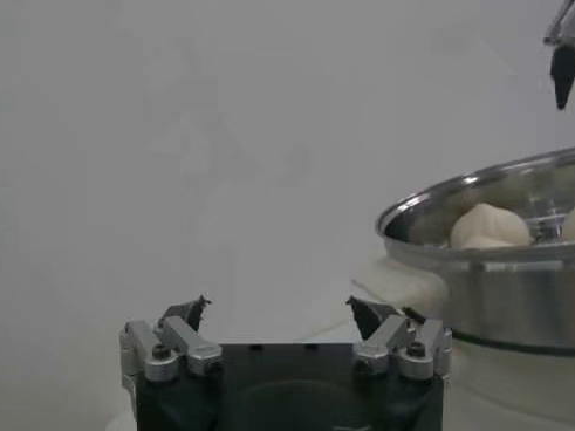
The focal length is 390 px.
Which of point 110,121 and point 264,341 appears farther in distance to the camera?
point 264,341

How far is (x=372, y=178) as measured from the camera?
675mm

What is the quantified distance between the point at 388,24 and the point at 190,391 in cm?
65.9

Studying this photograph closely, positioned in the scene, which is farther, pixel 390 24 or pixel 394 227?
pixel 390 24

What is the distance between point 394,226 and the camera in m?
0.407

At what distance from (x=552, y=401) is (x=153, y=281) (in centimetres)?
50.1

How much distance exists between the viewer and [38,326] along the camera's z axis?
54.7 cm

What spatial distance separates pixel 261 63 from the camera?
0.595 metres

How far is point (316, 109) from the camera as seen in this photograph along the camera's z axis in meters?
0.629

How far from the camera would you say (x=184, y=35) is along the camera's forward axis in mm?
557

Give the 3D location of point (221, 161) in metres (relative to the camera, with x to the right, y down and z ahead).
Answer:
(-0.103, -0.085, 0.596)

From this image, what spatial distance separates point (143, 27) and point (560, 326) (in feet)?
1.915

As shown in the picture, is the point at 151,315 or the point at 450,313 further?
the point at 151,315

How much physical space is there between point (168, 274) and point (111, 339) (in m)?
0.133

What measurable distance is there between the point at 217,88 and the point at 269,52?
0.330 feet

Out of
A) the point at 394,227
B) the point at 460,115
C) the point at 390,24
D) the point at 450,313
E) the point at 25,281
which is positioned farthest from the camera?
the point at 460,115

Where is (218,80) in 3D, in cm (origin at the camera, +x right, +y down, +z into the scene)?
(-10.6, -20.5, 57.9)

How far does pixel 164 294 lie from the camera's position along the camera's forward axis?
0.597 meters

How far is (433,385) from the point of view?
0.148m

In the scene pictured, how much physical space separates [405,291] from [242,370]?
0.587ft

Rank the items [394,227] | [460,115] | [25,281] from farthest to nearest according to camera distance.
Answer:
[460,115] → [25,281] → [394,227]

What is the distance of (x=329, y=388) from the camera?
0.470ft

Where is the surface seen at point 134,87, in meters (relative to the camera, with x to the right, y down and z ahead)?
(-0.224, -0.187, 0.545)
